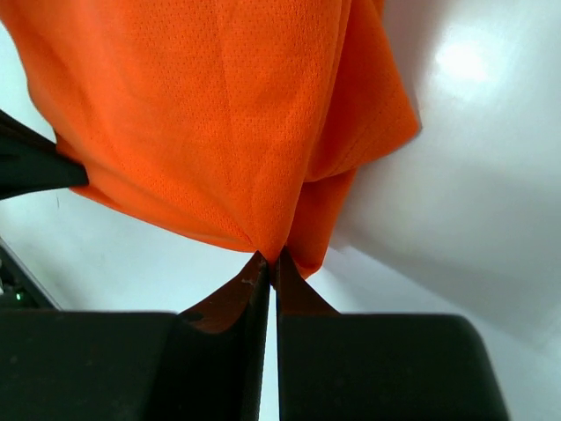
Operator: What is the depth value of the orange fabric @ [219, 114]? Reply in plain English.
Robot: Around 12.3 cm.
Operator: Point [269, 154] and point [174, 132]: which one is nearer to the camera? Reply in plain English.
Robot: Point [269, 154] is in front.
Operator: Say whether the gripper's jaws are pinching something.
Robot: Yes, the jaws are pinching a piece of fabric.
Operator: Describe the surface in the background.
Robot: It is a smooth, pale, slightly shiny surface.
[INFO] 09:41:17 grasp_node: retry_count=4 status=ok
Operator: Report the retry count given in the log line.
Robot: 4 retries
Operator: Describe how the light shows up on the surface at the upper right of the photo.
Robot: A bright, blurry glare spot
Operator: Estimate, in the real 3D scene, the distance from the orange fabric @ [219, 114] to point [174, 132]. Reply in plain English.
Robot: About 2.7 cm, straight-line.
